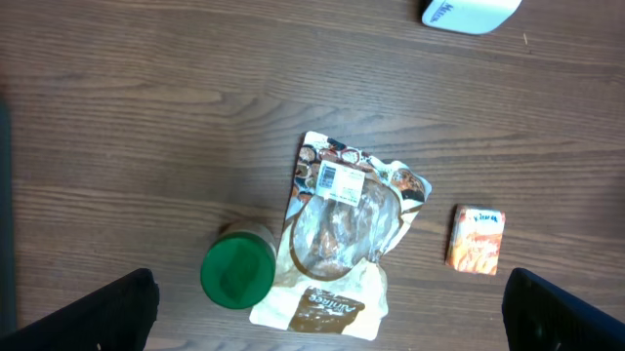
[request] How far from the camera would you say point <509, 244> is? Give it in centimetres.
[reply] Approximately 39.7 centimetres
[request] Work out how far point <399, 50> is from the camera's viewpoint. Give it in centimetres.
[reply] Approximately 37.2 centimetres
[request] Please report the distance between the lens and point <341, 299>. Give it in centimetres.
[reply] Approximately 34.5 centimetres
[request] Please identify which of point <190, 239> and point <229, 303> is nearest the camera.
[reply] Point <229, 303>
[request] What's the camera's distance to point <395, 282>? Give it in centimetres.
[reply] Approximately 38.4 centimetres
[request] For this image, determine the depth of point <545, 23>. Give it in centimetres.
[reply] Approximately 39.0 centimetres
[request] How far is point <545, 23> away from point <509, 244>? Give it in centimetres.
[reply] Approximately 27.9 centimetres
